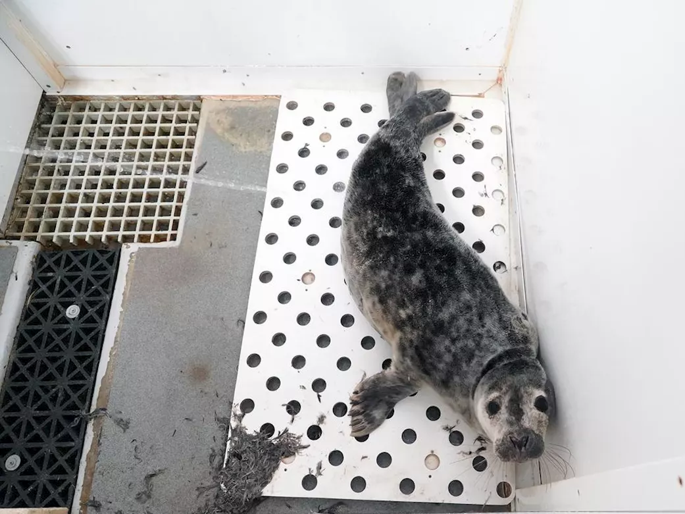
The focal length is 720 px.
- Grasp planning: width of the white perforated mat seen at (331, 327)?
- Approx. 0.67 m
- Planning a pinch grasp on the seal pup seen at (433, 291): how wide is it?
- Approx. 0.30 m
